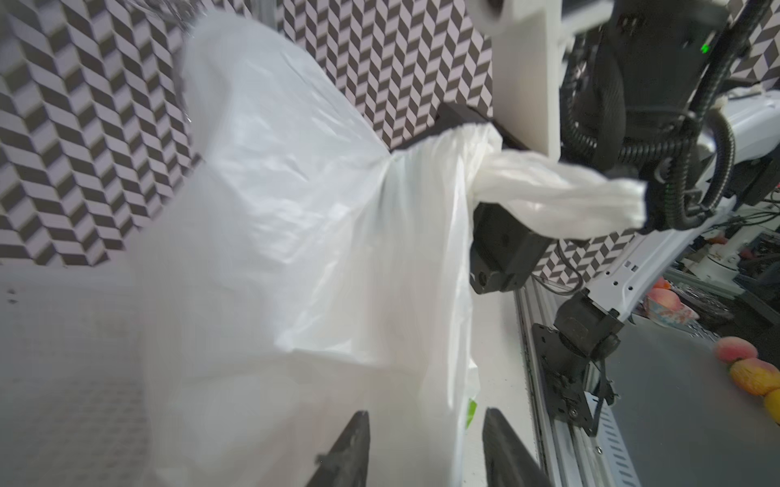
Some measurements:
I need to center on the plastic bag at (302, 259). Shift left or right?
left
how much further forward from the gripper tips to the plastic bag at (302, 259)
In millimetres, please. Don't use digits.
sixteen millimetres
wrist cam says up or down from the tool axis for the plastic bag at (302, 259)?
up
